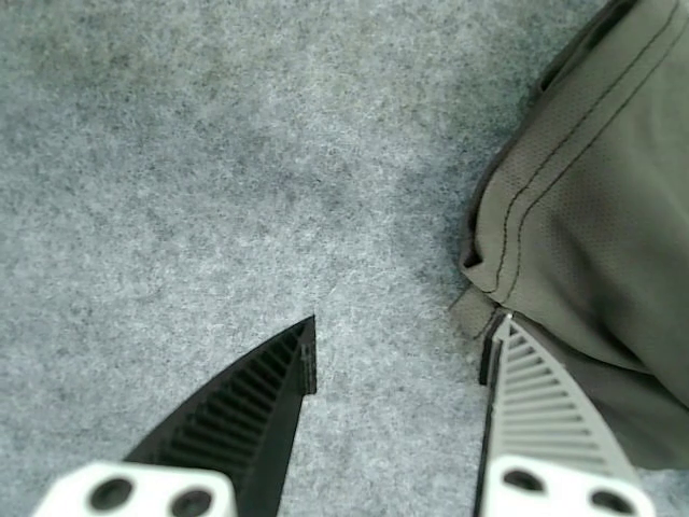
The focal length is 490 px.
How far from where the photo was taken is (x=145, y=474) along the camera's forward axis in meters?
0.072

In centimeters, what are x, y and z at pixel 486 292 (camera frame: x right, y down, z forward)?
(4.9, 1.2, 15.9)

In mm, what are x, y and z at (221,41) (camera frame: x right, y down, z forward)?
(-35, -66, 152)

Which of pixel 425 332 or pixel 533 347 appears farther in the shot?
pixel 425 332

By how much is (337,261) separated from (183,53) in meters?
0.082

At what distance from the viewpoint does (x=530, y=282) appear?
6.22 inches

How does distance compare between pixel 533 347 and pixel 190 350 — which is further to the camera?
pixel 190 350

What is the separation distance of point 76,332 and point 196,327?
0.041m

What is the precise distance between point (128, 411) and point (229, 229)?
75 mm

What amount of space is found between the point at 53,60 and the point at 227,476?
13.9 cm

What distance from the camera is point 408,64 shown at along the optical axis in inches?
6.03

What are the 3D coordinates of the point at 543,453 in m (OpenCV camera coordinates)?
(0.034, 0.033, 0.081)

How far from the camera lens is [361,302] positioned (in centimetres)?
17.0

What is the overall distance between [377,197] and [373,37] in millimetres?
49

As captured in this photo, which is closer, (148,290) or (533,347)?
(533,347)

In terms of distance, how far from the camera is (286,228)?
0.543 feet

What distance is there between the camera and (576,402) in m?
0.094

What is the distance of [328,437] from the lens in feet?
0.590

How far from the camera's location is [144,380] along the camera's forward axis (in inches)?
6.81

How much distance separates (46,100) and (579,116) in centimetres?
16.2

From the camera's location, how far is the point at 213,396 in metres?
0.096
